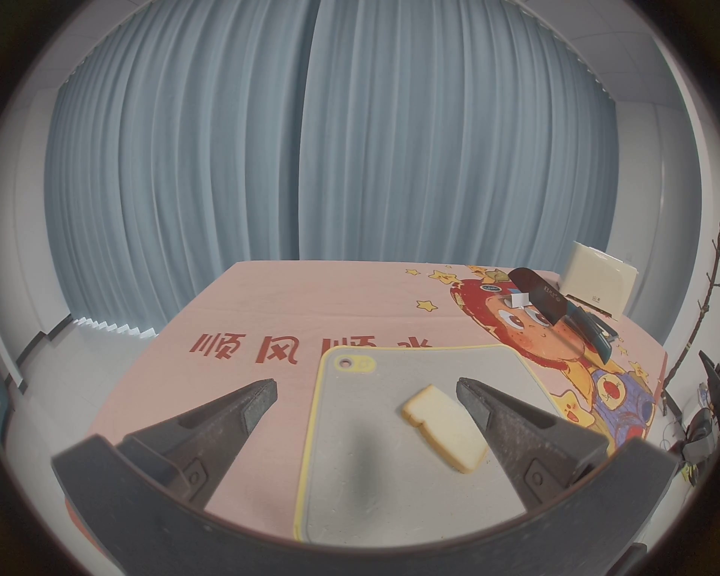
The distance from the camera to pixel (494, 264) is 1160 millimeters.
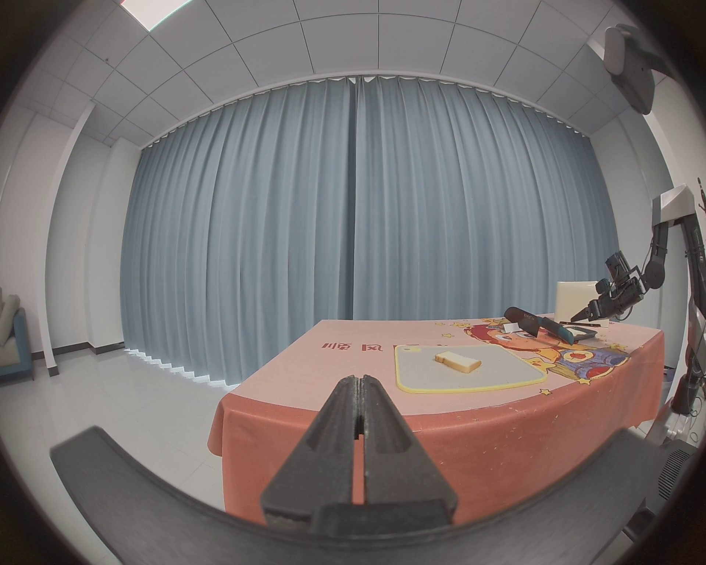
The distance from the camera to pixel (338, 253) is 1236 millimeters.
